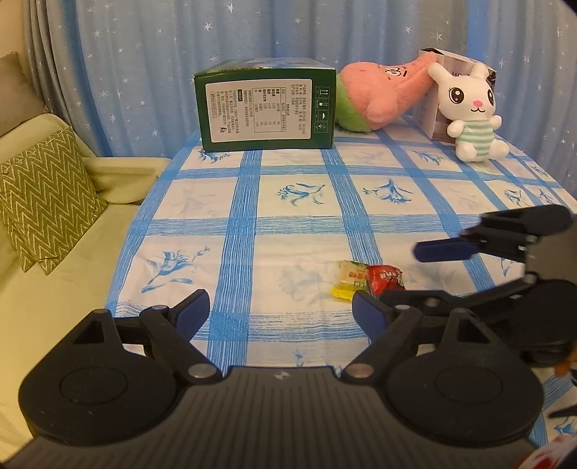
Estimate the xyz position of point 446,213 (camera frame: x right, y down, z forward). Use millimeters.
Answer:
(198, -18, 281)

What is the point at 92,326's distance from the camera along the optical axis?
0.074 m

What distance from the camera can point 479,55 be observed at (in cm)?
48.4

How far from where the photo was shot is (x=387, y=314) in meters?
0.098

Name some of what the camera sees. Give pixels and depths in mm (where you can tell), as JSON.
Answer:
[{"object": "zigzag cushion", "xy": [40, 198]}, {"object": "small carton", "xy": [433, 105], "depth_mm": 423}, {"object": "white bunny plush", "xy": [469, 112], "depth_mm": 341}, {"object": "pink plush", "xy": [382, 94], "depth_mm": 391}, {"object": "green box", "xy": [265, 110], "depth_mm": 362}, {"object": "pale sofa", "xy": [43, 289]}]

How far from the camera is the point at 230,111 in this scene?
0.361 m

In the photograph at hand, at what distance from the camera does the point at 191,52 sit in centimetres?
65.3

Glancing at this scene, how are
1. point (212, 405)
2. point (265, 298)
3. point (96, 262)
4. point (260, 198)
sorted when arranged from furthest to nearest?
1. point (96, 262)
2. point (260, 198)
3. point (265, 298)
4. point (212, 405)

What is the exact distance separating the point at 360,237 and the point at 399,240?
0.136 ft

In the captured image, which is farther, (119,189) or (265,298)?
(119,189)

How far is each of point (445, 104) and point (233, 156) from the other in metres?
0.368

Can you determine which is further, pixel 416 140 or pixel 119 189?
pixel 119 189

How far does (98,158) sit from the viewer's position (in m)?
0.861

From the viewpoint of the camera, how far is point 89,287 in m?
0.603

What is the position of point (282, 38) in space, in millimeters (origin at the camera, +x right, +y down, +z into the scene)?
(2, -521, 606)

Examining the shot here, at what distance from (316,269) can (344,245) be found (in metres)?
0.040

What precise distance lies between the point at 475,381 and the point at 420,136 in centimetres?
52.5

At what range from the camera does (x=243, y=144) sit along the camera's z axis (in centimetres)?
39.3
